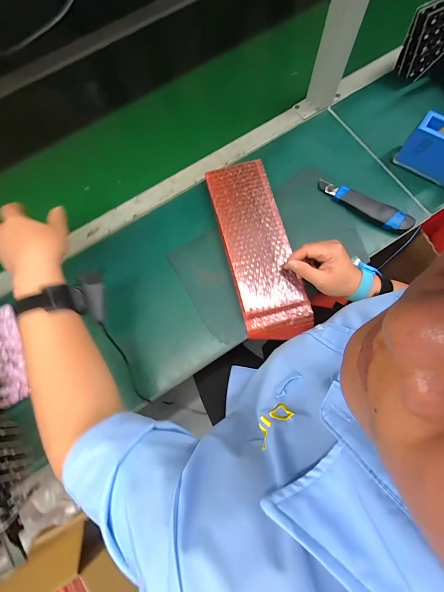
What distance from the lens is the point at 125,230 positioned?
47.0cm

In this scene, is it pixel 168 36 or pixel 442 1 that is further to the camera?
pixel 168 36

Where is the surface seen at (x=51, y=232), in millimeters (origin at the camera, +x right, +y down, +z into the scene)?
(-225, -84, 364)

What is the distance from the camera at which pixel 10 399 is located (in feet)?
1.451

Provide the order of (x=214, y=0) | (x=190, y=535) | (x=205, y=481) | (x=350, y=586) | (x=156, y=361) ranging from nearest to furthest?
(x=350, y=586)
(x=190, y=535)
(x=205, y=481)
(x=156, y=361)
(x=214, y=0)

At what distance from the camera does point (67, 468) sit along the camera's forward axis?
10.68 inches

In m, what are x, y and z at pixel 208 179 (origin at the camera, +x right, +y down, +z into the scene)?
(-0.025, -0.217, 0.512)

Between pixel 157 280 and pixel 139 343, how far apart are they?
0.113 meters

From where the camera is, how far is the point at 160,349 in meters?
0.470

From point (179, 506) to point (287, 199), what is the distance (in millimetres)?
498

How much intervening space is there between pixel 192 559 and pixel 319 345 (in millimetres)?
223

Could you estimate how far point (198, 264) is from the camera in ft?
1.625

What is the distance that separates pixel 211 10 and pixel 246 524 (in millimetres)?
1024

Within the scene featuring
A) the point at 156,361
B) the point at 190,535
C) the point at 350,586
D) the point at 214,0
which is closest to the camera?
the point at 350,586

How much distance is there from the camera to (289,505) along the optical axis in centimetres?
16.7

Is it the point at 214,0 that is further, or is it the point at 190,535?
the point at 214,0

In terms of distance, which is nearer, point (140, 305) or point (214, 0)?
point (140, 305)

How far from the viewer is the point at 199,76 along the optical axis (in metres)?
0.619

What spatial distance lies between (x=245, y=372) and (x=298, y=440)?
401 mm

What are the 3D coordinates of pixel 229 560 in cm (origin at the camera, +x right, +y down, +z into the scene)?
(0.4, 15.0, 15.6)

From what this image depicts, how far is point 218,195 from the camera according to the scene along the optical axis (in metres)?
0.499

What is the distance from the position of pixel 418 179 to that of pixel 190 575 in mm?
655

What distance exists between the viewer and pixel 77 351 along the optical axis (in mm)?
332
